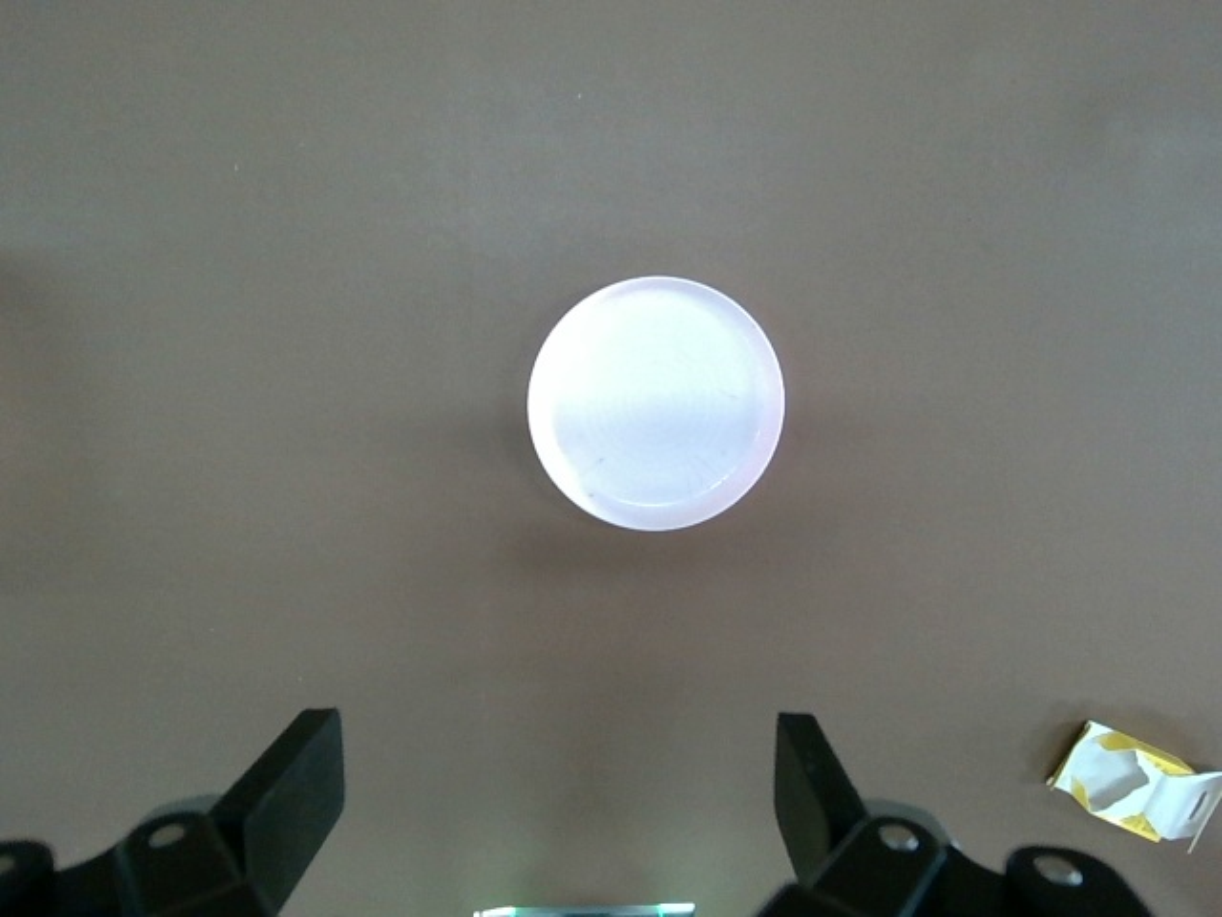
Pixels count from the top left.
I need the width of the white plate located at [655, 400]. Report lengths in millimetres. Digits only. 183
